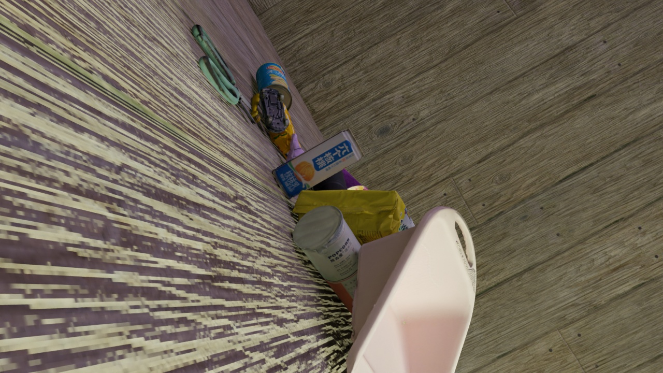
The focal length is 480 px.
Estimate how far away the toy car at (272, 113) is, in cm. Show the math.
Edge pixels: (268, 88), (278, 133)
True span parallel to the image plane ≈ 8.4 cm
Span in the image = √((278 − 268)² + (133 − 88)²) = 46 px
Depth = focal length × true span ÷ span in the image = 480 × 8.4 ÷ 46 = 87.7 cm
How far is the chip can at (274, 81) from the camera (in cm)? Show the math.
Edge pixels: (263, 64), (288, 110)
True span parallel to the image plane ≈ 11.8 cm
Span in the image = √((288 − 263)² + (110 − 64)²) = 52 px
Depth = focal length × true span ÷ span in the image = 480 × 11.8 ÷ 52 = 108.9 cm
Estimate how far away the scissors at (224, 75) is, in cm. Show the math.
Edge pixels: (192, 26), (255, 124)
True span parallel to the image plane ≈ 17.5 cm
Span in the image = √((255 − 192)² + (124 − 26)²) = 117 px
Depth = focal length × true span ÷ span in the image = 480 × 17.5 ÷ 117 = 71.8 cm
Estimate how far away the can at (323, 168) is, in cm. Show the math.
Edge pixels: (275, 180), (353, 135)
True span parallel to the image plane ≈ 13.6 cm
Span in the image = √((353 − 275)² + (180 − 135)²) = 90 px
Depth = focal length × true span ÷ span in the image = 480 × 13.6 ÷ 90 = 72.5 cm
